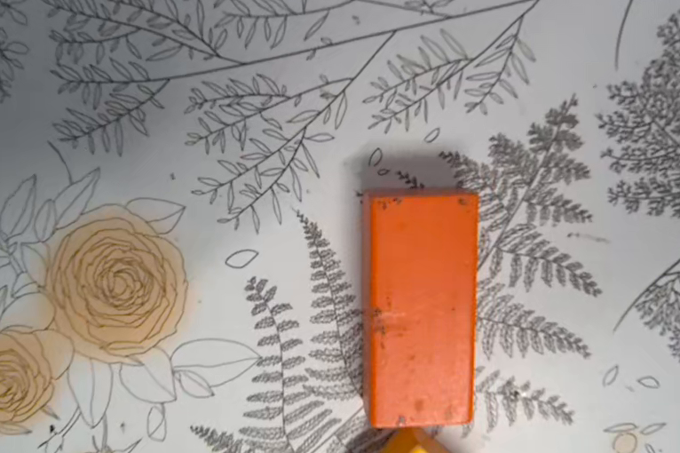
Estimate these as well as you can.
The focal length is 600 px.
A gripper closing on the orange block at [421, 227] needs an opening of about 1.2 in.
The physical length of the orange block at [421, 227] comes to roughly 2.4 in.
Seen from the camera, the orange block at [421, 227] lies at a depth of 6.2 in.
